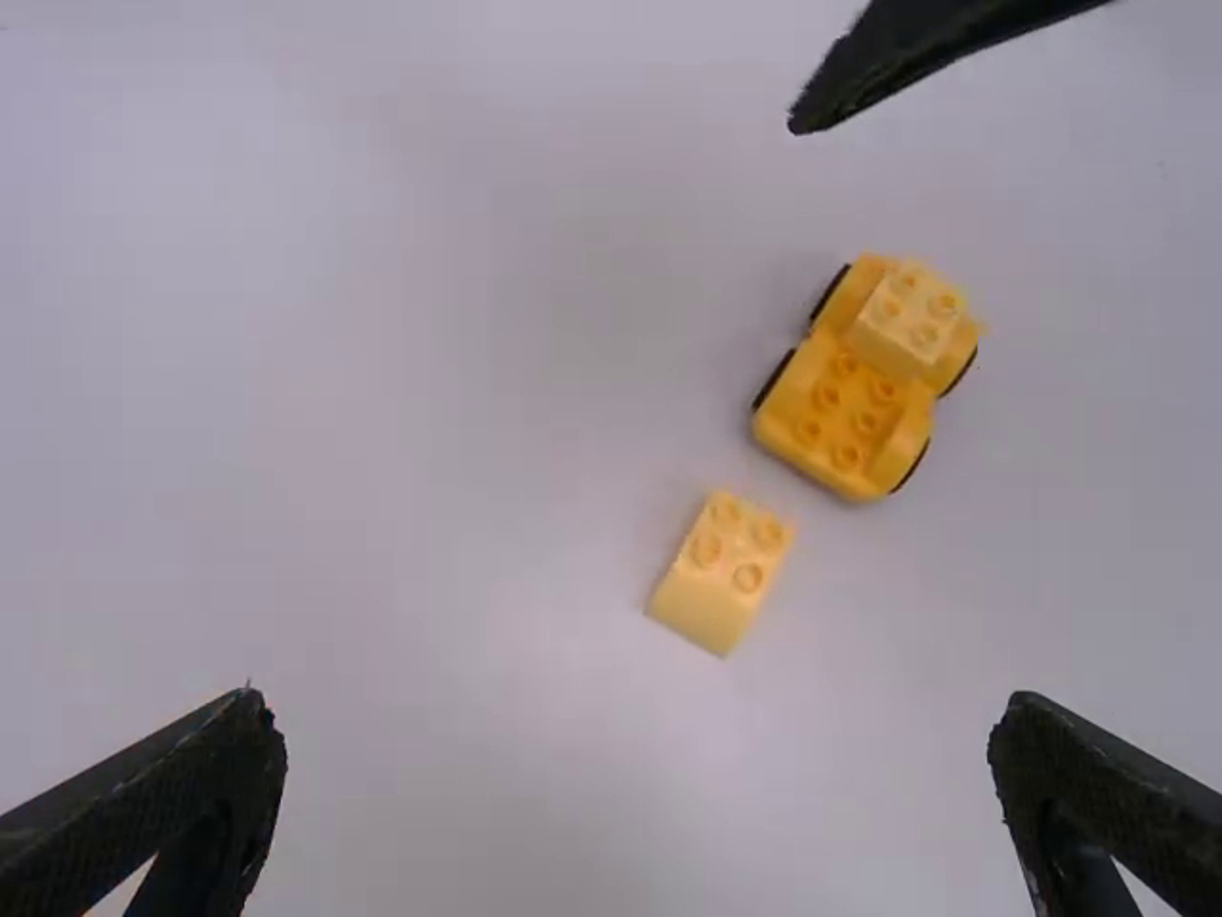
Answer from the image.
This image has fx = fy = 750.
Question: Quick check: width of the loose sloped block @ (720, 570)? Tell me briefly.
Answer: I'd put it at 1.3 in.

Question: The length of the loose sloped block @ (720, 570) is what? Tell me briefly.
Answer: Maybe 2.0 in.

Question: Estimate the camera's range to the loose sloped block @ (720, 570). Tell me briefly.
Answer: Estimated at 9.6 in.

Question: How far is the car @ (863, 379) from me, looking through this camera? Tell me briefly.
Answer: It's 11.0 in away.

